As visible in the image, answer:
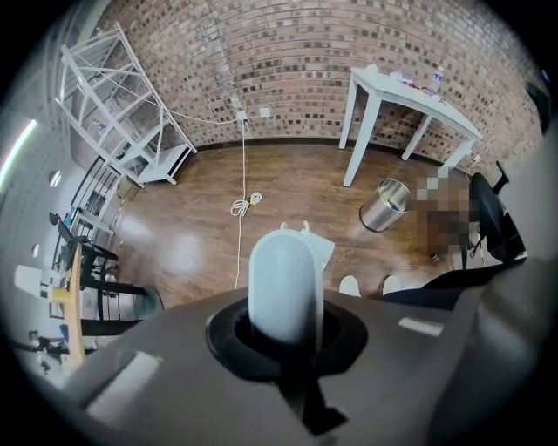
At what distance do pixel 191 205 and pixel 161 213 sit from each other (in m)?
0.463

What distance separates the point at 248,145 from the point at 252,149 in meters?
0.107

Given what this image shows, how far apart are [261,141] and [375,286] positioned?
5.422 ft

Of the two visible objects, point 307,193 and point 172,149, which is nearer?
point 307,193

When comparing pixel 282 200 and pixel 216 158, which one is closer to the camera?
pixel 282 200

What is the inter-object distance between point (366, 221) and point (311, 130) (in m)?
0.981

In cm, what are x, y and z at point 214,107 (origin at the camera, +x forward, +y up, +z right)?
(100.1, 110.9, -68.0)

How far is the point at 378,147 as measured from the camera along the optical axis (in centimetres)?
109.2

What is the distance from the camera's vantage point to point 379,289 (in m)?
0.654

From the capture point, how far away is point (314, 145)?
4.136ft

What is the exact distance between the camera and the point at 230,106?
3.268ft

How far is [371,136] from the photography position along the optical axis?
101.7cm

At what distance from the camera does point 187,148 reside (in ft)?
4.751

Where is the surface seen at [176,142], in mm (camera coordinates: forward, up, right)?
(1408, 1068, -1480)

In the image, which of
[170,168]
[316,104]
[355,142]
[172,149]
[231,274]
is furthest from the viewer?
[172,149]

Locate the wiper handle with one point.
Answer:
(286, 284)

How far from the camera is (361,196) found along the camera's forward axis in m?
0.944

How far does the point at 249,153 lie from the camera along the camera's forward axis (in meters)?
1.341
